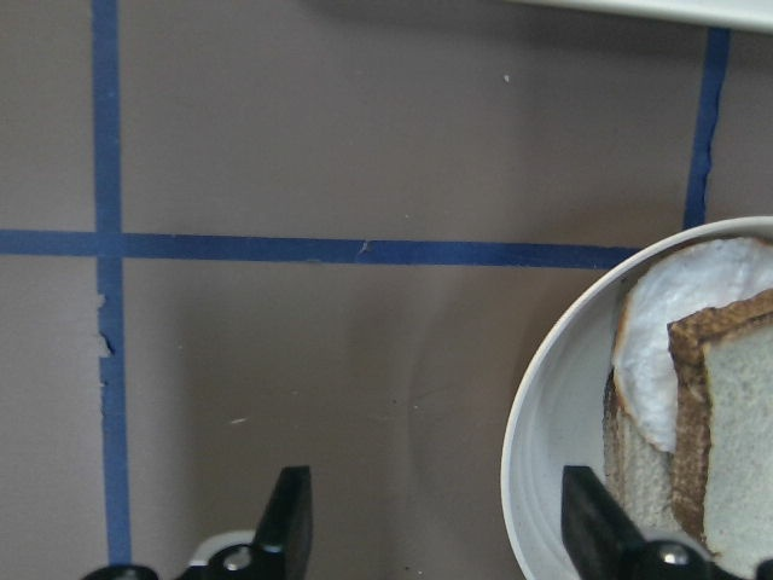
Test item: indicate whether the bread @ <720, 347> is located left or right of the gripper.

Right.

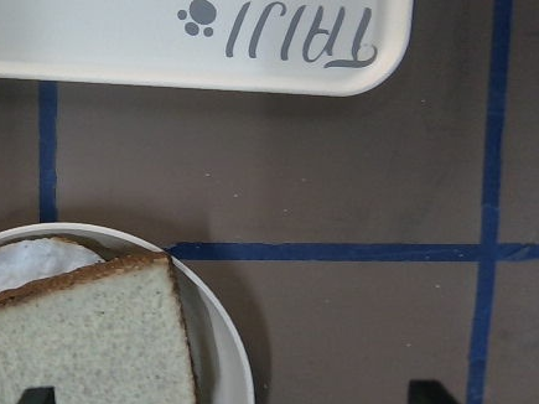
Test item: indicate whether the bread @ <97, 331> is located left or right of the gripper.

Left.

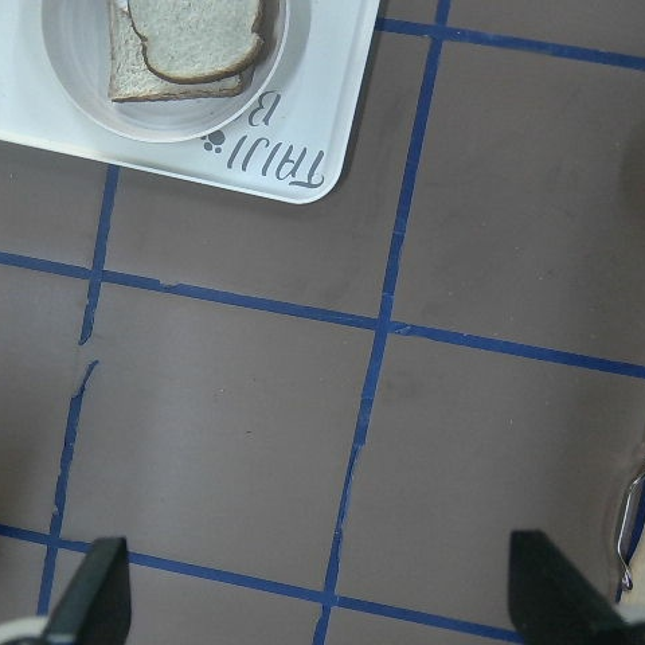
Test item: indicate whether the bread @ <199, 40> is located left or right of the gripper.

Left.

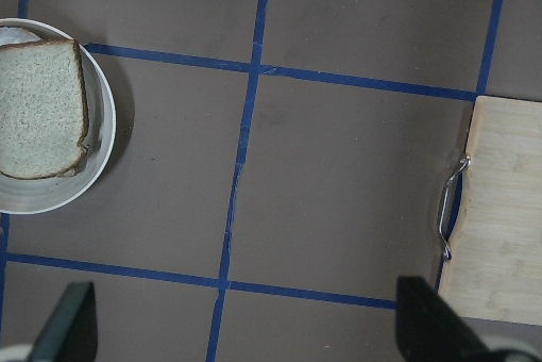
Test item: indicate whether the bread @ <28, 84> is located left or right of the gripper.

Left.

